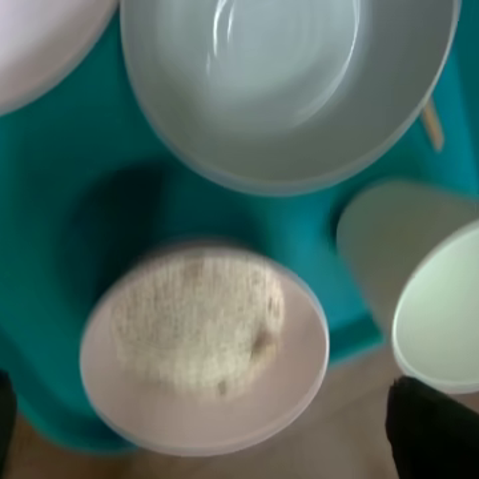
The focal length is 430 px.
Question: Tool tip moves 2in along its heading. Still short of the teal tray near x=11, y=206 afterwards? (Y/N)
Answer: Y

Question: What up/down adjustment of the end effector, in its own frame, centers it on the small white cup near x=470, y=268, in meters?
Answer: Go 0.027m down.

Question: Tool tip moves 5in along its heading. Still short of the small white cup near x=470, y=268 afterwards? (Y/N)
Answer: N

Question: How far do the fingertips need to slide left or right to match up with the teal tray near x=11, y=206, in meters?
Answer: Maybe 0.096m to the left.

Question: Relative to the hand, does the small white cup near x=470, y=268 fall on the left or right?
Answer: The small white cup near x=470, y=268? right.

